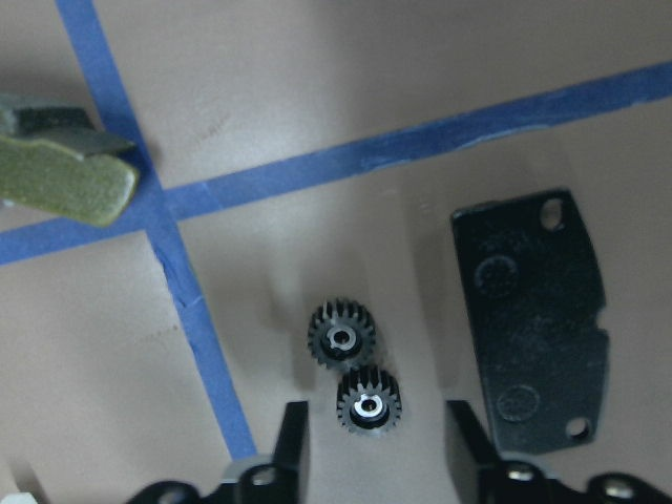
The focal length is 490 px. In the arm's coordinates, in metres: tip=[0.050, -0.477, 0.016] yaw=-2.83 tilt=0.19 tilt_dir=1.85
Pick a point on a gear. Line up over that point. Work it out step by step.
Gear: at (370, 399)
Spot straight below the gripper: (376, 424)
Offset right in the image ~ -0.002 m
Offset up in the image ~ 0.008 m
Image right, in the arm's axes = (cos(yaw), sin(yaw)) = (cos(-2.83), sin(-2.83)) = (-0.952, -0.307)
Image up, in the arm's axes = (-sin(yaw), cos(yaw)) = (0.307, -0.952)
Move = offset right * image right + offset up * image up = -0.002 * (-0.952, -0.307) + 0.008 * (0.307, -0.952) = (0.004, -0.007) m
Goal = tip + move = (0.050, -0.477) + (0.004, -0.007) = (0.054, -0.484) m
Length of the move = sqrt(0.004**2 + (-0.007)**2) = 0.008 m
Lined up already (within 0.02 m)? 0.008 < 0.02, so yes
